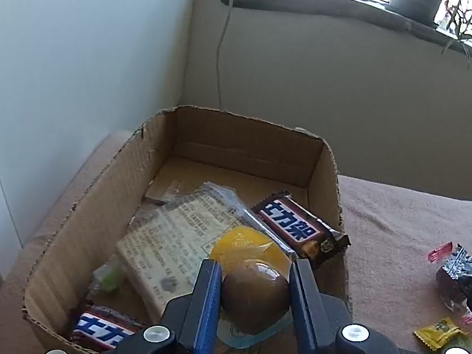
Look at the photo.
Planning a pinch grasp on the dark chocolate bar at x=309, y=237: how wide is it? approx. 2.6 cm
Please give distance of the cardboard box at x=184, y=147 from the dark chocolate bar at x=309, y=237. approx. 19.8 cm
Between the dark chocolate bar at x=309, y=237 and the cardboard box, which is nearer the lens? the dark chocolate bar
